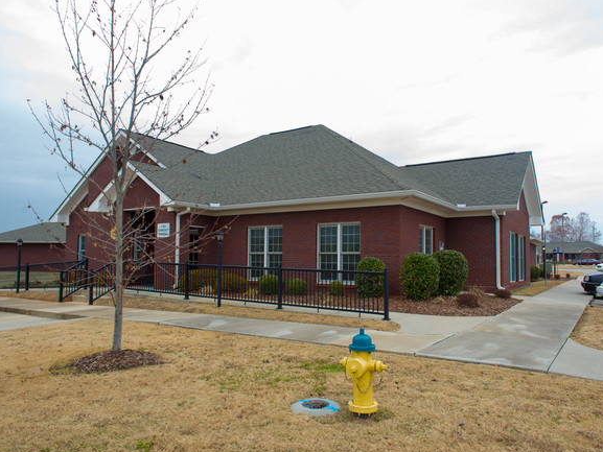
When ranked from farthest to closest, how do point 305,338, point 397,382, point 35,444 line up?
1. point 305,338
2. point 397,382
3. point 35,444

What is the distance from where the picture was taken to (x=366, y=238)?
48.1 ft

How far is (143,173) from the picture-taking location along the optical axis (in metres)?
16.9

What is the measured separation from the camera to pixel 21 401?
4.94 meters

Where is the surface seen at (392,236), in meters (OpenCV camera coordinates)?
(2.96, 0.34, 14.10)

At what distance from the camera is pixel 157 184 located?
16.6 meters

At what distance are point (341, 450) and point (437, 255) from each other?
458 inches

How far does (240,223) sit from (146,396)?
12752 millimetres

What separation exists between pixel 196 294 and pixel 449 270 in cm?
822

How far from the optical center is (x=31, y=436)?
397 centimetres

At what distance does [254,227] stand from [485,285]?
9813 mm

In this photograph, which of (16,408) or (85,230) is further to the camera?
(85,230)

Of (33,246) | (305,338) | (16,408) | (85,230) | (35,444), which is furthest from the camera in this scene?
(33,246)

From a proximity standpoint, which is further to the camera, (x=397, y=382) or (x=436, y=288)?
(x=436, y=288)

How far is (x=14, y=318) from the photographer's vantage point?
454 inches

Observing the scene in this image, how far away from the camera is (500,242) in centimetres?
1782

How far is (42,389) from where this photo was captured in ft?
17.5

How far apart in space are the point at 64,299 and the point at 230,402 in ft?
40.1

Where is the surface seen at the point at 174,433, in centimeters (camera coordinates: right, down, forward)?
(-118, 192, 401)

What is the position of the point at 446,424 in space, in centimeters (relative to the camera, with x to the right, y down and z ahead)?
(142, 194, 422)

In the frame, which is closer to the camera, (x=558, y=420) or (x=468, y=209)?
(x=558, y=420)

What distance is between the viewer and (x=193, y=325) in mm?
9926

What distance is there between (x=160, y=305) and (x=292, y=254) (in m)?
5.20
